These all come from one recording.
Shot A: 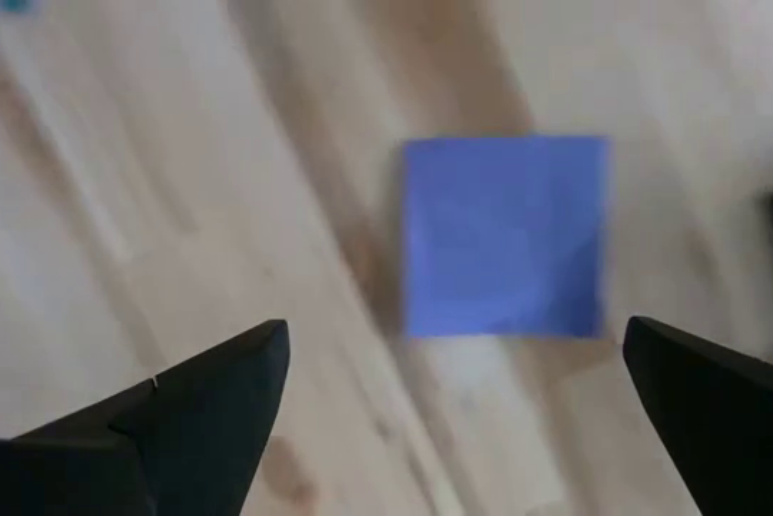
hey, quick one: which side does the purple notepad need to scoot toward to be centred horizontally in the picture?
left

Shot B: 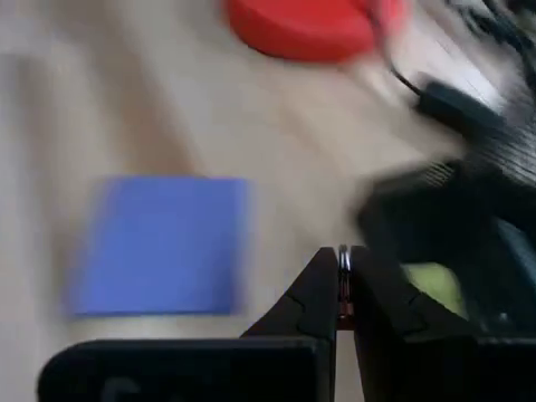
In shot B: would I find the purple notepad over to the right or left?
left

